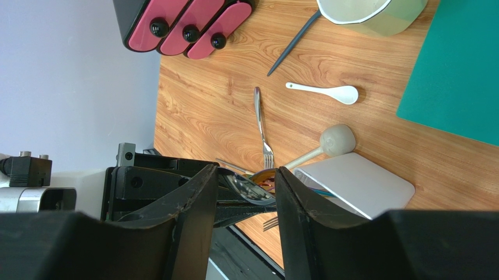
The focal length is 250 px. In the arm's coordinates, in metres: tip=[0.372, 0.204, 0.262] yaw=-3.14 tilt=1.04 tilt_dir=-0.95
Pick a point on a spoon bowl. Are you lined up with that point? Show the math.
Spoon bowl: at (252, 189)
Spot straight below the gripper: (381, 137)
Error right in the picture: about -0.025 m
Error up in the picture: about -0.026 m
Picture right, in the arm's axes = (cos(yaw), sin(yaw)) = (cos(-3.14), sin(-3.14)) = (-1.000, -0.002)
Picture up, in the arm's axes = (-sin(yaw), cos(yaw)) = (0.002, -1.000)
Move = error right * picture right + error up * picture up = -0.025 * (-1.000, -0.002) + (-0.026) * (0.002, -1.000) = (0.025, 0.026) m
New position = tip + move = (0.372, 0.204) + (0.025, 0.026) = (0.397, 0.230) m
Distance to move = sqrt(0.025^2 + 0.026^2) = 0.036 m
Lined up (within 0.02 m)? 0.036 >= 0.02, so no
